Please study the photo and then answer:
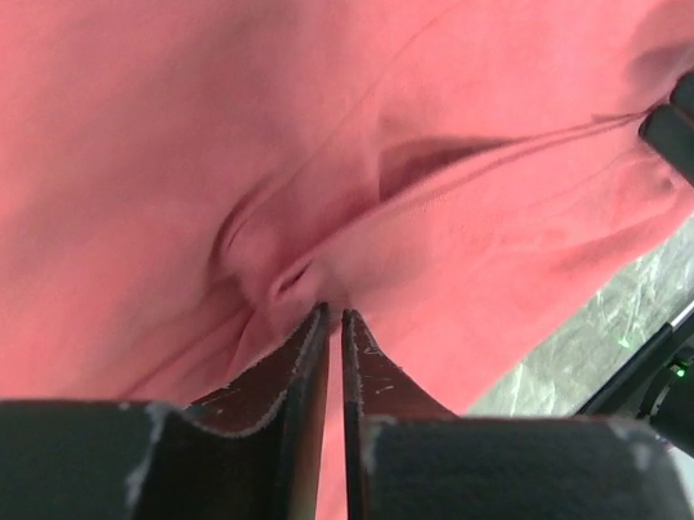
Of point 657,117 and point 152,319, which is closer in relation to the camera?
point 152,319

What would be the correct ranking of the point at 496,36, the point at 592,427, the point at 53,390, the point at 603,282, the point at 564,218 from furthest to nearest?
the point at 603,282
the point at 564,218
the point at 496,36
the point at 53,390
the point at 592,427

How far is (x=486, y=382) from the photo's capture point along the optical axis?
8.72 inches

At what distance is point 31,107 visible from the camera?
0.092 meters

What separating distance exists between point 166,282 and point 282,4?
0.222 feet

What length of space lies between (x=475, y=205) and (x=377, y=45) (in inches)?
2.53

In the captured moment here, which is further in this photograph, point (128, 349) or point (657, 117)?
point (657, 117)

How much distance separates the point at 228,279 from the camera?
0.433 ft

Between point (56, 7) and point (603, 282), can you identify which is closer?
point (56, 7)

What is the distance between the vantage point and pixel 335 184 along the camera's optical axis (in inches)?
5.24

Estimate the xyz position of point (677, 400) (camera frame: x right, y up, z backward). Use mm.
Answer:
(218, -93, -326)

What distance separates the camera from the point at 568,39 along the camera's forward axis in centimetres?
15.8

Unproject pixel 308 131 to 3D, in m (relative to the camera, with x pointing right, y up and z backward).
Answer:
(-0.009, 0.031, -0.122)

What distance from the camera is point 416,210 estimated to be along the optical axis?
0.494ft

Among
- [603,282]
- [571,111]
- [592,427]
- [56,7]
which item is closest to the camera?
[592,427]

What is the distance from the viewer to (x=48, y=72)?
90mm

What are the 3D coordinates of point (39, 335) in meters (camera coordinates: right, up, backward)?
(-0.069, -0.017, -0.113)

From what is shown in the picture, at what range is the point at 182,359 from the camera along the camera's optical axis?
13.7 cm

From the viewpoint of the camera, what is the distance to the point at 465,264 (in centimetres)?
17.5

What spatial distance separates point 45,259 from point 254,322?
0.179ft

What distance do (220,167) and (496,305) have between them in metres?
0.133

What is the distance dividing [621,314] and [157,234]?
0.889 feet

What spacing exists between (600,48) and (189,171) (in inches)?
5.63
